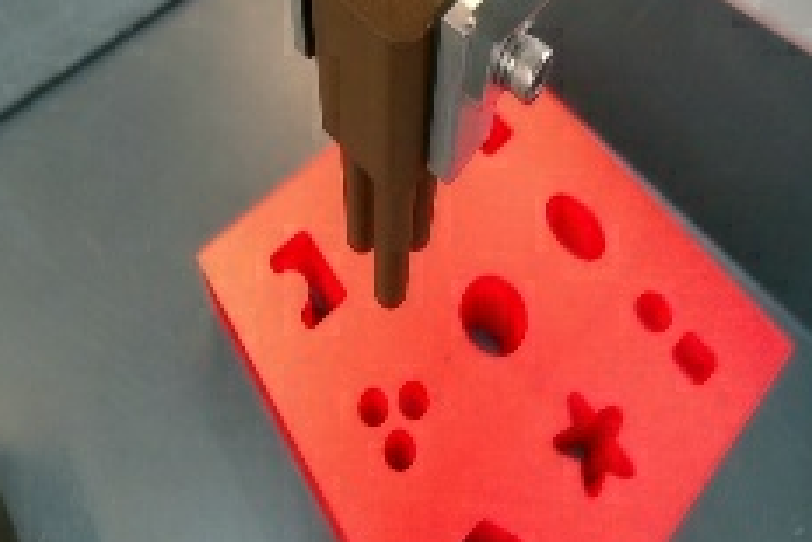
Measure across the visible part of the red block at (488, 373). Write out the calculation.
True span ≈ 23.0 cm
Endpoints: (323, 506), (676, 224)
Span in pixels = √((676 − 323)² + (506 − 224)²) = 452 px
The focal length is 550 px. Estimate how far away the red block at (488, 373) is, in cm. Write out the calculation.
Depth = focal length × true span / span in pixels = 550 × 23.0 / 452 = 28.0 cm
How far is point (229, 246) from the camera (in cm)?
30.6
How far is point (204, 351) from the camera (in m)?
0.331
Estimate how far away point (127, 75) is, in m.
0.427
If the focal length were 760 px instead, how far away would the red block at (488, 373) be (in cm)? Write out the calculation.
Depth = focal length × true span / span in pixels = 760 × 23.0 / 452 = 38.7 cm
